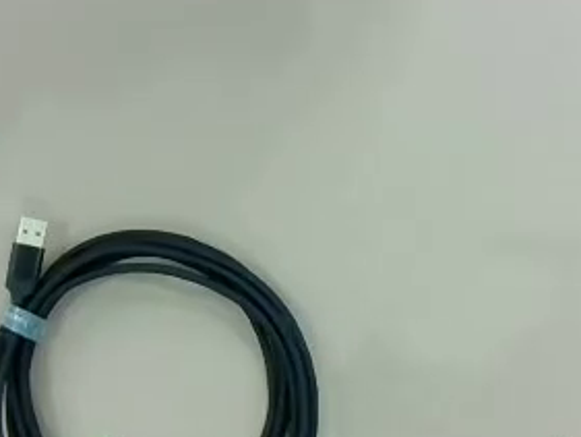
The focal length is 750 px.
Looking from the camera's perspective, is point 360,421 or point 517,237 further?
point 517,237

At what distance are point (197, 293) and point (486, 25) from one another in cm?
21.3

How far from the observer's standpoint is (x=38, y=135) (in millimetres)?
349

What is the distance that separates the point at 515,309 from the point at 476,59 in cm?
13.6

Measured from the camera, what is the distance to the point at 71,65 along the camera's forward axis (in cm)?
35.6

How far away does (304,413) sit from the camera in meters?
0.338

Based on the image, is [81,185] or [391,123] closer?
[81,185]

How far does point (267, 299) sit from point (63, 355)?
101 millimetres

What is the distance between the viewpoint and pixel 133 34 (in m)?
0.363

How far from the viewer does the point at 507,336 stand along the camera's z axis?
37.5 cm

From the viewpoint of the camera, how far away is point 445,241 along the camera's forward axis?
0.376 m

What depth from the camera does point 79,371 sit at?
0.338m

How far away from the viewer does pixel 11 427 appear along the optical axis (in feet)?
1.040

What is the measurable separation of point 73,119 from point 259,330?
13.6cm

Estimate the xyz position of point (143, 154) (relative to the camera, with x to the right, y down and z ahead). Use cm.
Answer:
(-7.1, -3.1, 35.6)

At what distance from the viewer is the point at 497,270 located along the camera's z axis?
1.243 feet

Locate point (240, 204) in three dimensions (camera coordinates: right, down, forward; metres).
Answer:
(-0.024, -0.007, 0.361)

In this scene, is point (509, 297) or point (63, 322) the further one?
point (509, 297)

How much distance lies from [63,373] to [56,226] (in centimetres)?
6.9

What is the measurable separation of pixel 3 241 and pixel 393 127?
202mm

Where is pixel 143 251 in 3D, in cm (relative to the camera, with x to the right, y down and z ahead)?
(-6.7, 1.5, 33.9)
